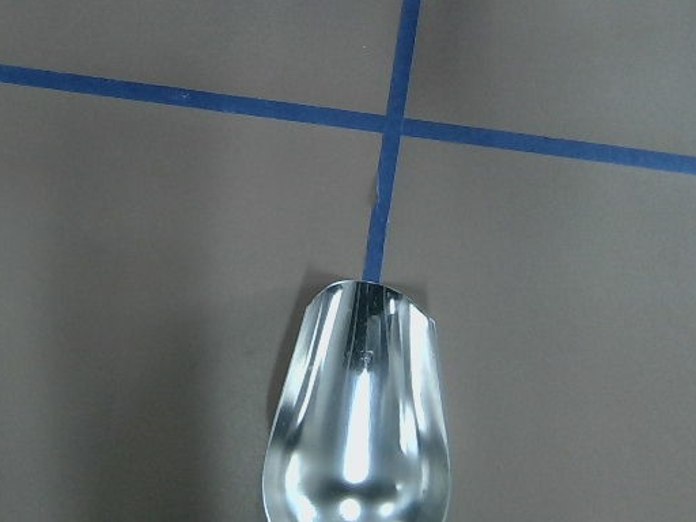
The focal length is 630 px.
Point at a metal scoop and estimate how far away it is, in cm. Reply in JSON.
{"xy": [364, 415], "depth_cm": 33.8}
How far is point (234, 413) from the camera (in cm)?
36.0
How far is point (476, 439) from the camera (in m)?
0.361
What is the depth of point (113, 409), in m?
0.360
